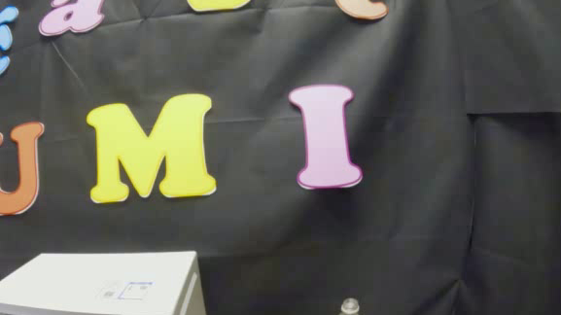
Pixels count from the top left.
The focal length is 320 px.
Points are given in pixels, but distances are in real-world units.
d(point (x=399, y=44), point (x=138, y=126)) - 0.78 m
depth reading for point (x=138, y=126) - 0.80 m
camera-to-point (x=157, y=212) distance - 0.79 m
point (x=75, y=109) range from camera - 0.76 m
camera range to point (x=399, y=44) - 0.82 m
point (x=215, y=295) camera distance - 0.78 m
